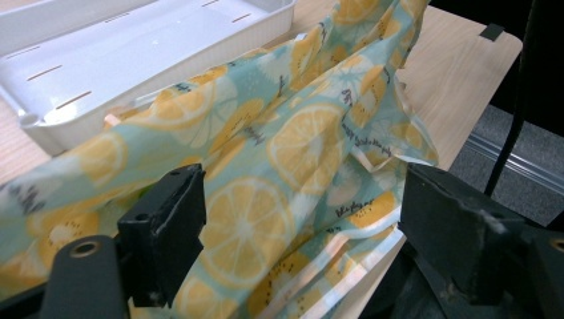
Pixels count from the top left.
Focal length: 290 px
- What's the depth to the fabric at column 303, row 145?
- ~18.9 cm.
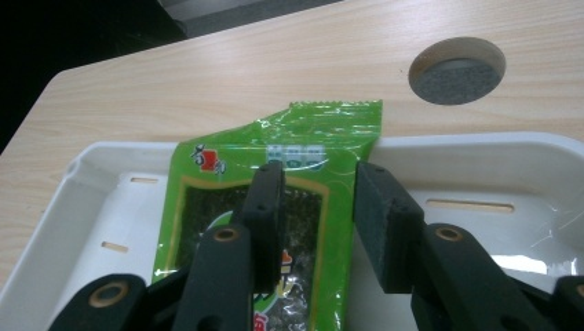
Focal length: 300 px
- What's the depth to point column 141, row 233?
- ~24.5 cm.
